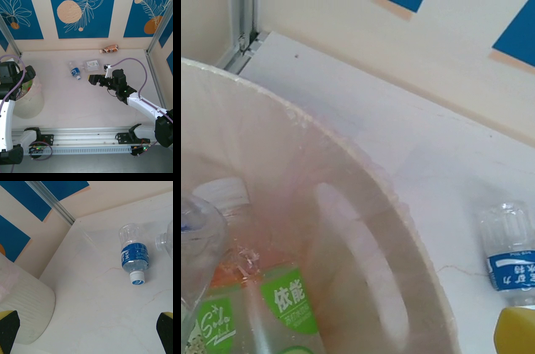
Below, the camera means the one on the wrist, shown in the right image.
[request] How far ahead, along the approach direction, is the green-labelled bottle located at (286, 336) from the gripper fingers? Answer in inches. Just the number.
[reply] 2.4
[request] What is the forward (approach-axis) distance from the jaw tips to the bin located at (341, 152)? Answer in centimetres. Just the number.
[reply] 7.7
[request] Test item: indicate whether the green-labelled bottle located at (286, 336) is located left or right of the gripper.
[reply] left
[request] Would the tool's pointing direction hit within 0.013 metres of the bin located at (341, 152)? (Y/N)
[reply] N.
